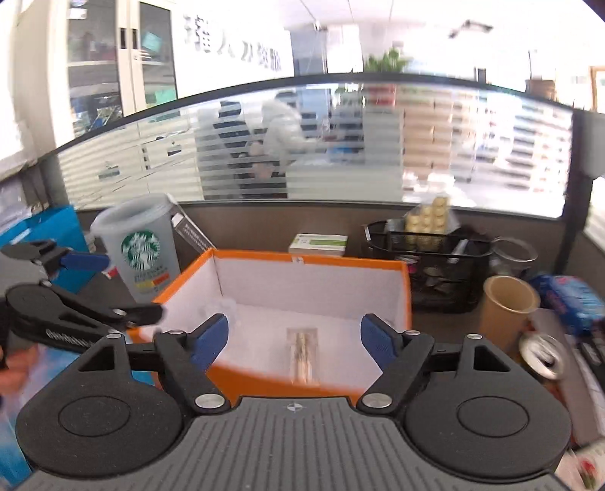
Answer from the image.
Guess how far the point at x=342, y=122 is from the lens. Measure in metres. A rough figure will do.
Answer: It's roughly 0.42 metres from the lens.
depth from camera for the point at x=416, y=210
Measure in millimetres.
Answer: 441 millimetres, roughly.
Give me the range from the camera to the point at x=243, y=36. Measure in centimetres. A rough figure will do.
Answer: That's 254 centimetres.
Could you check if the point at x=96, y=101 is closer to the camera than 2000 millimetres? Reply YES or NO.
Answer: YES
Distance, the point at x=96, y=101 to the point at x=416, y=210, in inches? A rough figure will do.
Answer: Estimated: 45 inches.
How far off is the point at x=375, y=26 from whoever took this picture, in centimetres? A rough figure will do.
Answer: 360 centimetres from the camera.
